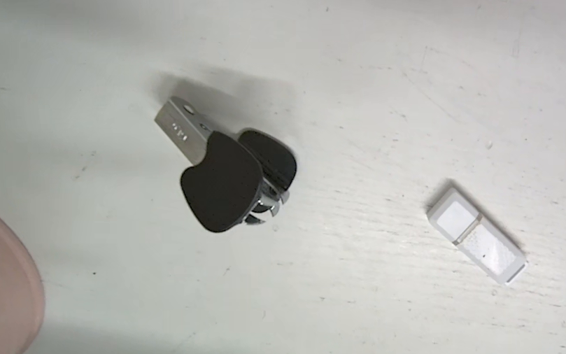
> What's the distance to the spot at (547, 115) from the camera position? [metres] Roughly is fine.
0.19m
> i need the depth for the black swivel drive @ (231, 175)
[metres] Roughly is fine.
0.17m
> The small white drive @ (475, 233) is how far from the camera? [metres] Roughly is fine.
0.20m
> Looking at this photo, what's the depth of the spot at (78, 143)? [metres] Roughly is fine.
0.21m
> What's the distance to the spot at (517, 291) from the camera position? [metres] Roughly is fine.
0.21m
> how far is it the small white drive @ (475, 233) to the spot at (60, 21)
[metres] Roughly is fine.
0.18m
> Compute the depth of the spot at (486, 294) in camera coordinates. [metres] Roughly is fine.
0.21m
